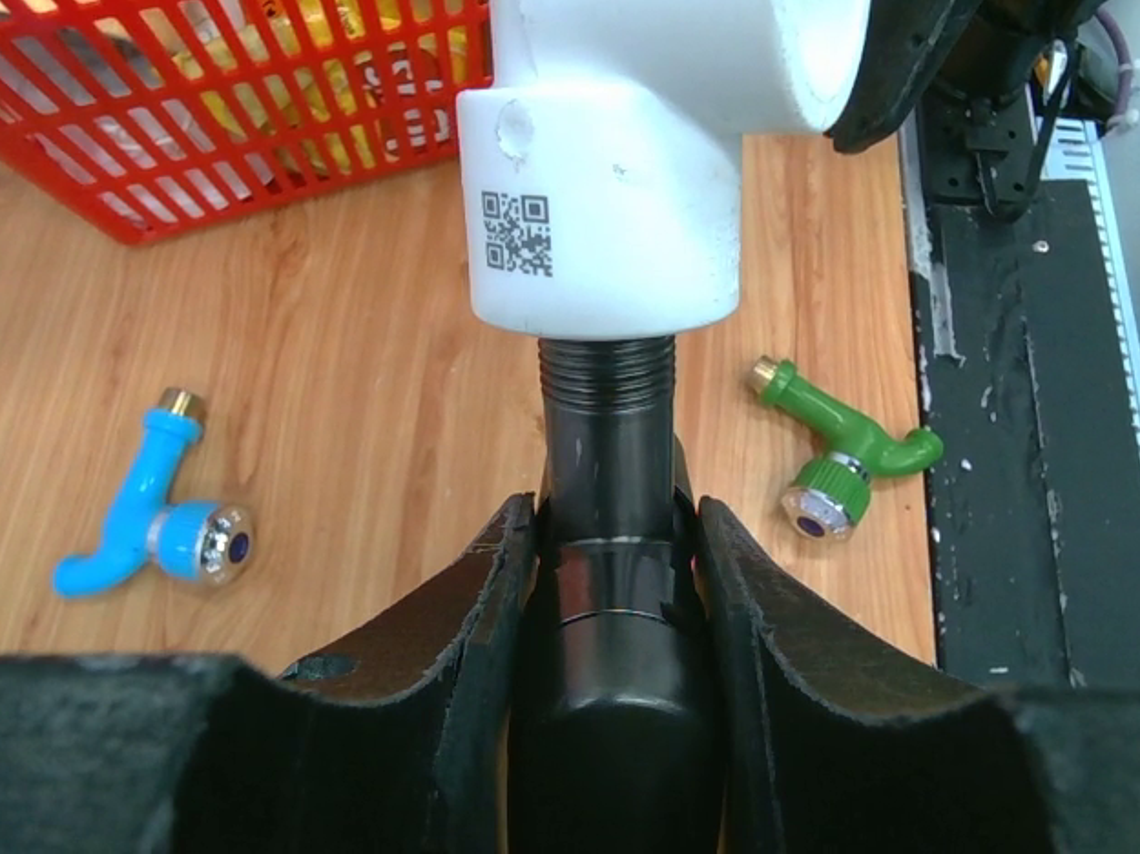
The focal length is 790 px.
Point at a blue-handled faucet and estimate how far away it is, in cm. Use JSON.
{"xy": [188, 535], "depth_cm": 35.9}
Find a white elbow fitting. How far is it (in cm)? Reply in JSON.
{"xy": [652, 68], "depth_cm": 8.5}
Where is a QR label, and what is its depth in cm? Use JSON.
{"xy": [517, 216], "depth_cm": 9.2}
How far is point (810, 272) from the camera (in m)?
0.463
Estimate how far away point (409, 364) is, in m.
0.432
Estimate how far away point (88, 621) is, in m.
0.379
